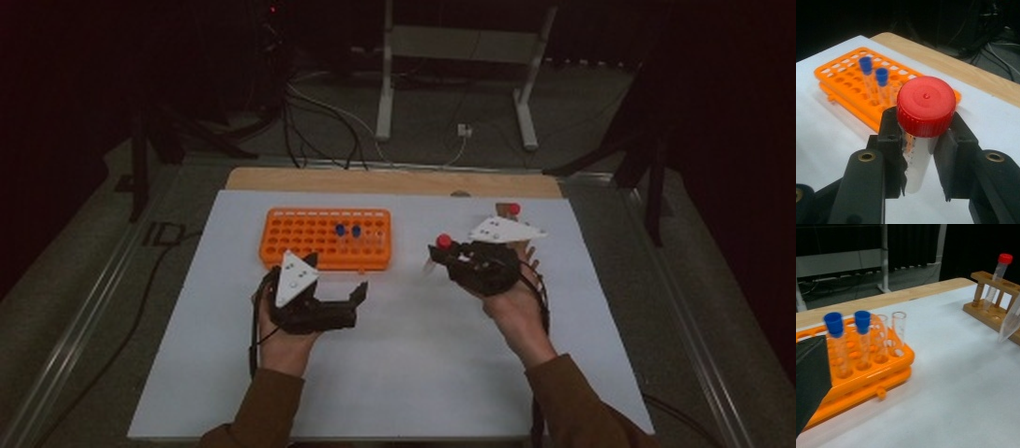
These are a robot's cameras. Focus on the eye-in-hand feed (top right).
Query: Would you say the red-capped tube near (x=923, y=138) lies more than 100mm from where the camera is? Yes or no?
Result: No
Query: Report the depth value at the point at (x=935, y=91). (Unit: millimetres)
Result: Its depth is about 67mm.
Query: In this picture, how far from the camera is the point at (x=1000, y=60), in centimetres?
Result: Its depth is about 167.6cm.
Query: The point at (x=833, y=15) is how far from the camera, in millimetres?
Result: Roughly 1109mm from the viewpoint.
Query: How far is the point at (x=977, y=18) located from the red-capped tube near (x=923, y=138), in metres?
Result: That's roughly 1.637m.
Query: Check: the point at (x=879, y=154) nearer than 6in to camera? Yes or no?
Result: Yes
